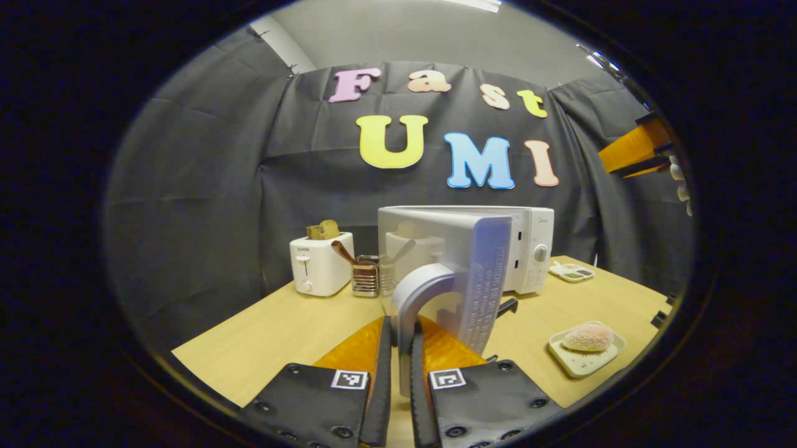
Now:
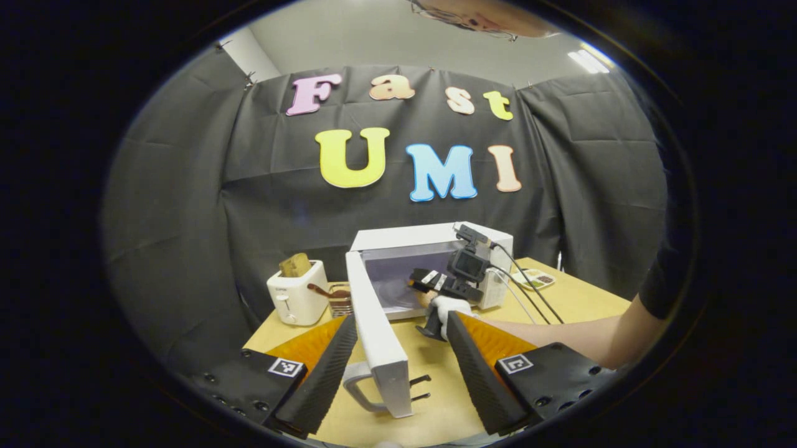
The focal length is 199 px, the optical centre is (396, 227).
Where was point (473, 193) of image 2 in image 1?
[510, 184]
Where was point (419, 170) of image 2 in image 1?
[457, 157]
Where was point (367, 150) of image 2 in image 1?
[406, 135]
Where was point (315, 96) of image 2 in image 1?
[356, 86]
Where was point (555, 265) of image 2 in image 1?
[592, 264]
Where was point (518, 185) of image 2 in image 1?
[555, 181]
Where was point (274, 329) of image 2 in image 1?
[285, 298]
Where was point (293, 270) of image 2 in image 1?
[320, 234]
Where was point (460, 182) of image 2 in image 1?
[497, 172]
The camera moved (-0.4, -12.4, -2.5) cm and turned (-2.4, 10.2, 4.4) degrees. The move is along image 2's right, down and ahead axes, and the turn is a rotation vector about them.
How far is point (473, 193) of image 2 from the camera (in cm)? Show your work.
Same point in image 1: (510, 184)
Lens distortion: too large to triangulate
Depth by eye ~ 97.6 cm
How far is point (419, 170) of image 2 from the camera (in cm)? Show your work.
Same point in image 1: (457, 157)
Lens distortion: too large to triangulate
Depth by eye ~ 92.4 cm
